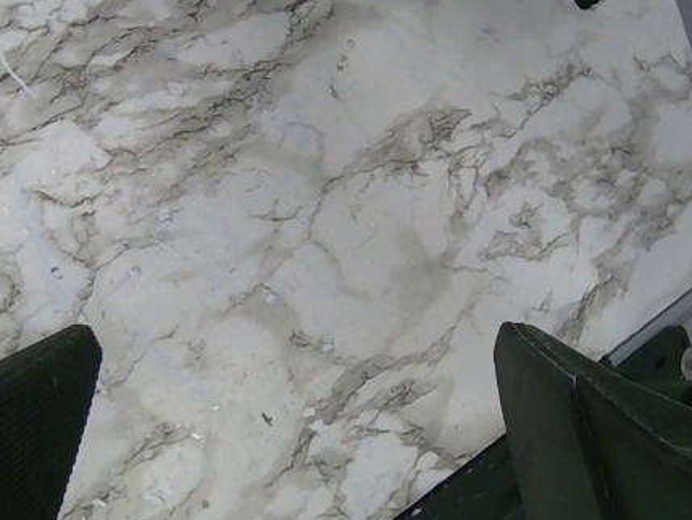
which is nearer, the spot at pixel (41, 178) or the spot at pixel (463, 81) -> the spot at pixel (41, 178)
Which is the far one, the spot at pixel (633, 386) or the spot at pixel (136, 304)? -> the spot at pixel (136, 304)
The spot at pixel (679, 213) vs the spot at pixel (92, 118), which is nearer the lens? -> the spot at pixel (92, 118)
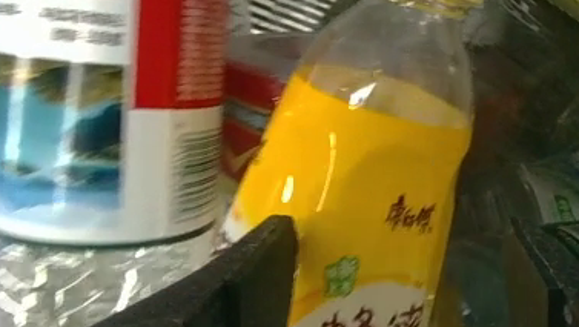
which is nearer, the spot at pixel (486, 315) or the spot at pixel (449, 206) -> the spot at pixel (449, 206)
